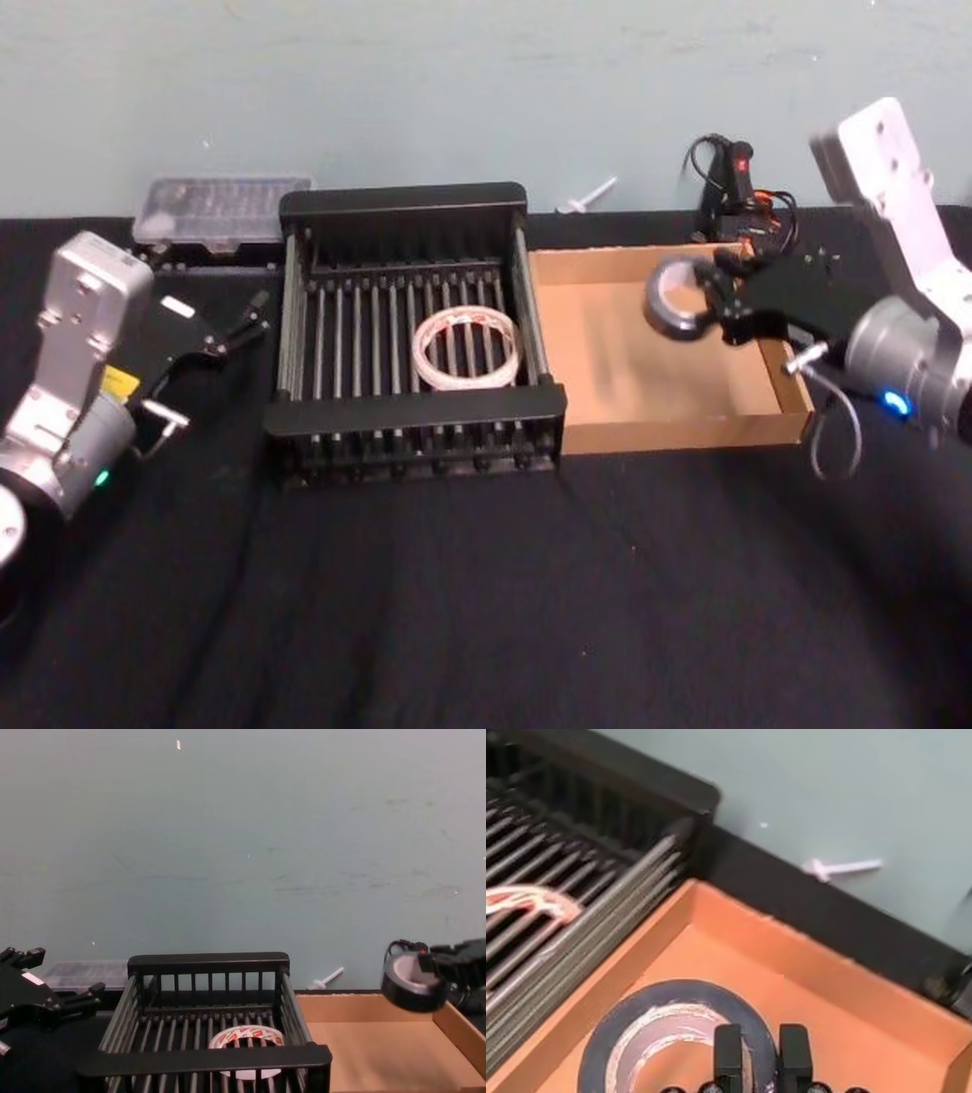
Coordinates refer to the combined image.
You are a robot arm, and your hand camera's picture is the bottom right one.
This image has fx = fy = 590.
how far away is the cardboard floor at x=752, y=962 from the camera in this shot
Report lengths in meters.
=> The range from the camera to the cardboard floor at x=752, y=962 is 0.391 m.
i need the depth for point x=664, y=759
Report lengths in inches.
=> Point x=664, y=759 has a depth from the camera of 19.4 in.
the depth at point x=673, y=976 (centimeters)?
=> Seen from the camera, point x=673, y=976 lies at a depth of 37.4 cm.
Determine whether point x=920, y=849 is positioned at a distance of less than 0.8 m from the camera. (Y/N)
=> Y
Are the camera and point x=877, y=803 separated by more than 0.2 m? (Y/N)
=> Y
